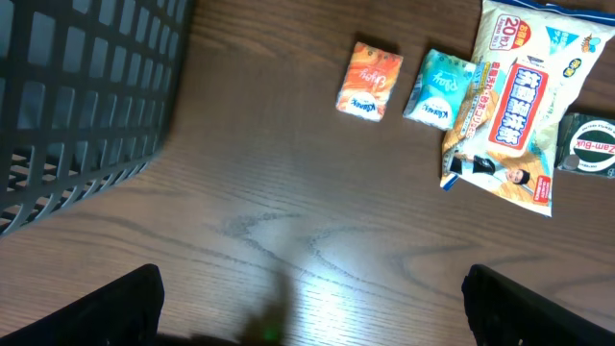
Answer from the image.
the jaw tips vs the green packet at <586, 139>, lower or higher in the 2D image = lower
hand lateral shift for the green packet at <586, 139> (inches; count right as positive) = 11.9
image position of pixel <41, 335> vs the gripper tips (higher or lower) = lower
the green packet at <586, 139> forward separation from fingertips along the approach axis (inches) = 9.8
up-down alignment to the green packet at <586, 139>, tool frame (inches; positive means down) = 1.7
